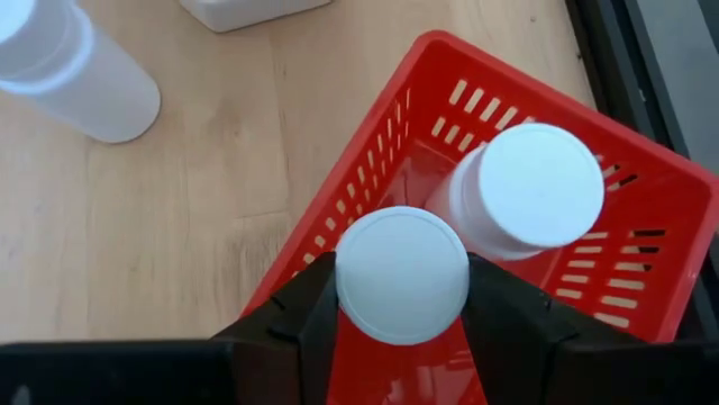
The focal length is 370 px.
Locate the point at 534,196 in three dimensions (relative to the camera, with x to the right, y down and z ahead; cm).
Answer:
(4.5, -0.2, 9.4)

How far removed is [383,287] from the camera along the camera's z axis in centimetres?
8.9

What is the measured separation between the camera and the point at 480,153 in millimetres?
99

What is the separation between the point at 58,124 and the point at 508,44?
8.82 inches

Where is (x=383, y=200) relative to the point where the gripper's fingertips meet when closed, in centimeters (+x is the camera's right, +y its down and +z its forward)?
(0.0, -2.0, 5.7)

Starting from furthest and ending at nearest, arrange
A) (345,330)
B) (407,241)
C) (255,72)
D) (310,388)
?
(255,72) > (345,330) > (407,241) > (310,388)

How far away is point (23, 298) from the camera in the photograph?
0.155 metres

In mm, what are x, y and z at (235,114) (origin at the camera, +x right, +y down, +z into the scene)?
(-61, -43, 175)

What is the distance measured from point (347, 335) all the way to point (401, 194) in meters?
0.066

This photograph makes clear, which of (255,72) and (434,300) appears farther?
(255,72)

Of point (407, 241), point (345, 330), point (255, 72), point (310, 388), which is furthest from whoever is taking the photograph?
point (255, 72)

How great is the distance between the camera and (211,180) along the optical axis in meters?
0.168

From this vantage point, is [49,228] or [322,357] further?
[49,228]

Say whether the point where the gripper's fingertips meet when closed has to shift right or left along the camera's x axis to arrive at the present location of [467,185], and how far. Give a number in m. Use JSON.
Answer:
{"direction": "right", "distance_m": 0.018}

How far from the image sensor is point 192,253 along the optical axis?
0.162 meters

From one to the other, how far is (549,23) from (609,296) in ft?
0.468

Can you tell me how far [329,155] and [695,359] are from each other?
0.149 m

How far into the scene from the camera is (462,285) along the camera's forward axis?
0.093 meters

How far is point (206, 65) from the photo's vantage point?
179 millimetres

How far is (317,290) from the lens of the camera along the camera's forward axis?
79 mm

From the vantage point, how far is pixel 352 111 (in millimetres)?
177

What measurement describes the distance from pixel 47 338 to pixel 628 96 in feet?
0.899

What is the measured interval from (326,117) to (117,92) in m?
0.087

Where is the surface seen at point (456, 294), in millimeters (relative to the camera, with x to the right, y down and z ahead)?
(23, 22, 90)

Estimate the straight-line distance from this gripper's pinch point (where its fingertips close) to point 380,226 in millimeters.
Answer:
22

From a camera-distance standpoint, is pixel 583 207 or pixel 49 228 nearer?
pixel 583 207

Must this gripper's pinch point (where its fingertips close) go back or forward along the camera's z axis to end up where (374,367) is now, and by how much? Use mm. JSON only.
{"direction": "forward", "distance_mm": 45}
